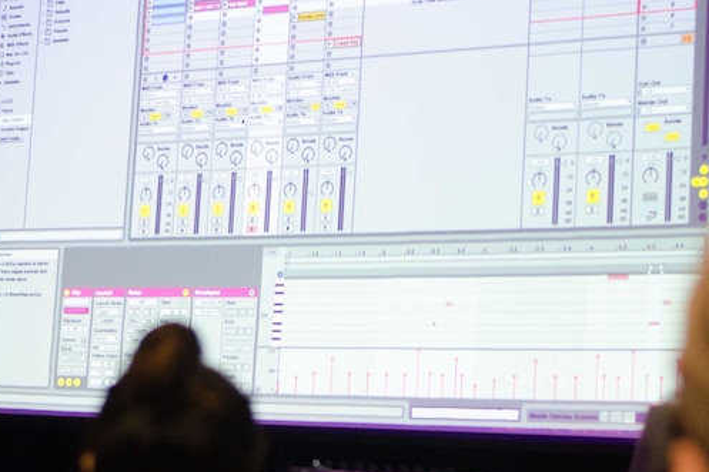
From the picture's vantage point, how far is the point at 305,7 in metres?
2.27

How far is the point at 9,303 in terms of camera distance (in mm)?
2345

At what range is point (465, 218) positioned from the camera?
6.80 ft

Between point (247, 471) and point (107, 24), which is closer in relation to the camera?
point (247, 471)

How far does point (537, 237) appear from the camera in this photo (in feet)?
6.66

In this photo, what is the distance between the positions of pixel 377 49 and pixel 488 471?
28.2 inches

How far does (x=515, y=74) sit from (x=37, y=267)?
89 centimetres

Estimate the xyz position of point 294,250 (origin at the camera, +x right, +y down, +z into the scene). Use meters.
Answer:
(-0.10, 0.02, 2.17)

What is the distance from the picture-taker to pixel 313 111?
2.21 m

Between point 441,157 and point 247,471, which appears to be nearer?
point 247,471

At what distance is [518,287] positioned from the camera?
2.02m

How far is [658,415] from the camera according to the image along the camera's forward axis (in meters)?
1.55

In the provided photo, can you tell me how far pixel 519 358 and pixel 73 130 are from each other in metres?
0.90

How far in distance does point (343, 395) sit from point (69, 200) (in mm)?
620

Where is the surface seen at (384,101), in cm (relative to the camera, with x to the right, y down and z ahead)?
(5, -21, 217)

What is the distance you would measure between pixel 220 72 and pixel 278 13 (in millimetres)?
139

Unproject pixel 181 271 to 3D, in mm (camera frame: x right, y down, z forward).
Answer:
(-289, 60, 2251)

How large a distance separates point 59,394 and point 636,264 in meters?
0.99

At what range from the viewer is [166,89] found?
232cm

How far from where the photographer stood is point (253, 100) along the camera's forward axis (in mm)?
2265
